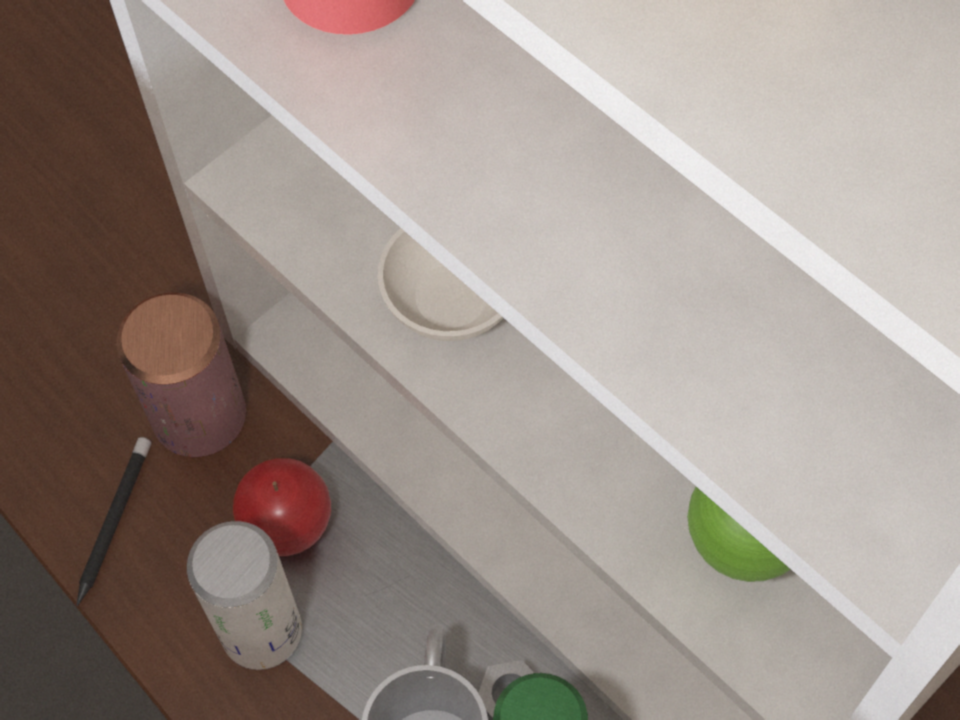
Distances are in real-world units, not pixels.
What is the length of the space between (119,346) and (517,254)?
1.315ft

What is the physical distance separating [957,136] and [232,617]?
0.584m

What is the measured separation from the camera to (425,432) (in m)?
1.113

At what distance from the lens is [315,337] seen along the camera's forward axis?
45.20 inches

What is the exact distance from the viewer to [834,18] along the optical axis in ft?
1.712

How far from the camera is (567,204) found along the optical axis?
0.726 meters

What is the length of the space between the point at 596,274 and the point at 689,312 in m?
0.044

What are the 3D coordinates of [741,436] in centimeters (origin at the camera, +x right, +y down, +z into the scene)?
(10.8, 3.2, 67.3)

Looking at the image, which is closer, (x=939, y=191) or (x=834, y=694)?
(x=939, y=191)

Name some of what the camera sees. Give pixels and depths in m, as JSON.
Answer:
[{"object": "pen", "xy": [113, 517], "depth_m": 1.096}, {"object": "mug", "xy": [426, 690], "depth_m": 0.996}]

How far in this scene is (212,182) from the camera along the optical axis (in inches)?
38.25

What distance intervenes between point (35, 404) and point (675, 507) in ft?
1.647

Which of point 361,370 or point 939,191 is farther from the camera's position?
point 361,370

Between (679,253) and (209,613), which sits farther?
(209,613)

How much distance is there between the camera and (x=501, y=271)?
71.1cm

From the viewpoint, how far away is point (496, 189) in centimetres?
73.0

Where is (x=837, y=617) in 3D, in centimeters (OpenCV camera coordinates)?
(18.5, 13.3, 84.3)

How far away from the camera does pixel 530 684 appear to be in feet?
2.990
